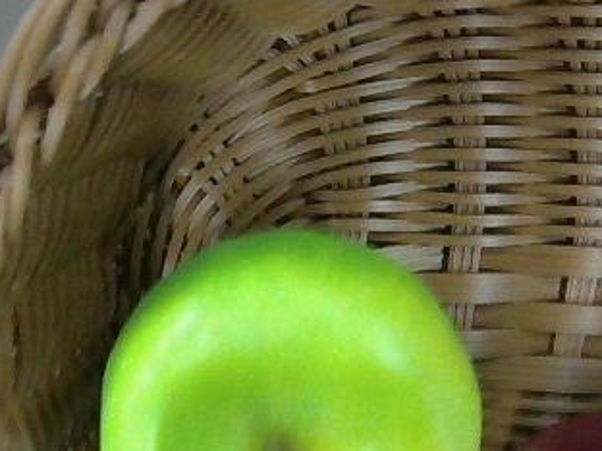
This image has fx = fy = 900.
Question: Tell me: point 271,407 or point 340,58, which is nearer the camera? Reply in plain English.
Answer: Should be point 271,407.

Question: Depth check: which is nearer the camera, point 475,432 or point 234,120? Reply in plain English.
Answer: Point 475,432 is closer to the camera.

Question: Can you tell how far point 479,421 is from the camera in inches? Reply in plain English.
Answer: Depth: 7.9 inches.

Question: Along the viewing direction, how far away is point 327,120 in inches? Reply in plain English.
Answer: Point 327,120 sits about 9.2 inches away.

